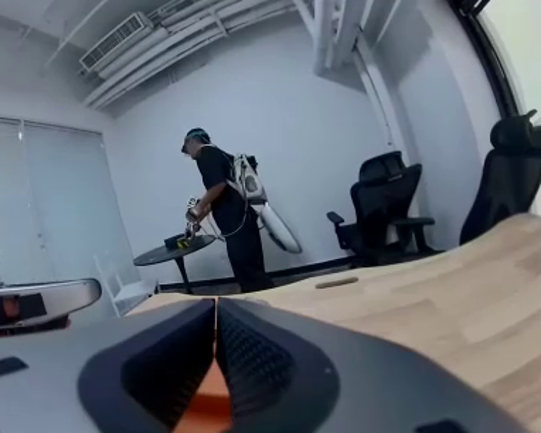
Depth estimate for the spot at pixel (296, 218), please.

2.18 m

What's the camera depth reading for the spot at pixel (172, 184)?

2.22 m

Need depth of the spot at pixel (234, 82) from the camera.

2.01 m

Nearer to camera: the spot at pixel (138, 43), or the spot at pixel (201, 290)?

The spot at pixel (138, 43)

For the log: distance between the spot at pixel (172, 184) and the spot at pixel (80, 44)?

2.10 m

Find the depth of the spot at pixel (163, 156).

2.18 m

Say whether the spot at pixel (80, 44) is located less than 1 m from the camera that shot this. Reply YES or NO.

NO

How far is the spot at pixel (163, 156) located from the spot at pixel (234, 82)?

1.16 m

